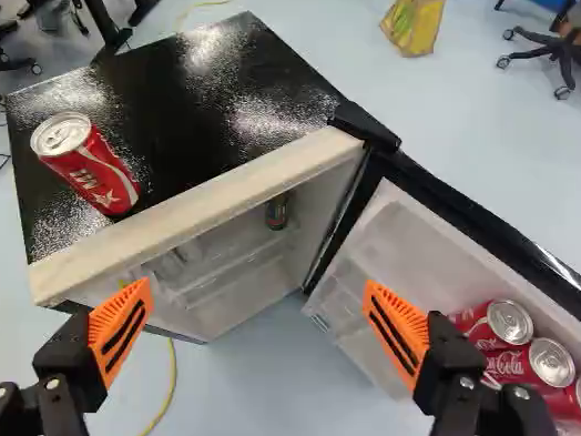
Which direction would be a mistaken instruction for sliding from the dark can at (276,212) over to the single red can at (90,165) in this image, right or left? right
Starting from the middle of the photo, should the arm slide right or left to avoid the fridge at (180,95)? right
